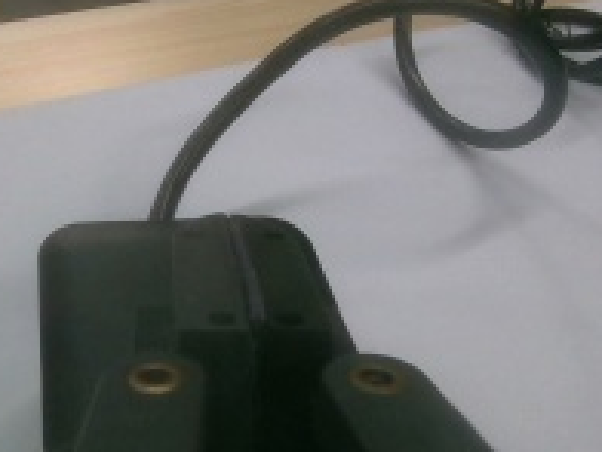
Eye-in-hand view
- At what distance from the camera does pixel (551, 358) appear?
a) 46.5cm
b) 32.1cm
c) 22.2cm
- c
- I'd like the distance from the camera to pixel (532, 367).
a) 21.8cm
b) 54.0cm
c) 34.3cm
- a
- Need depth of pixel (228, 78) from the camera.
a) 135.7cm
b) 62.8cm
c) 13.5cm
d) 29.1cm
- d
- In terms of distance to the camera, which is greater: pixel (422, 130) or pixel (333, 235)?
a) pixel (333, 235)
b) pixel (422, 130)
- b
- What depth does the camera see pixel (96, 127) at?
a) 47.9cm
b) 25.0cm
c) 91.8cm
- b
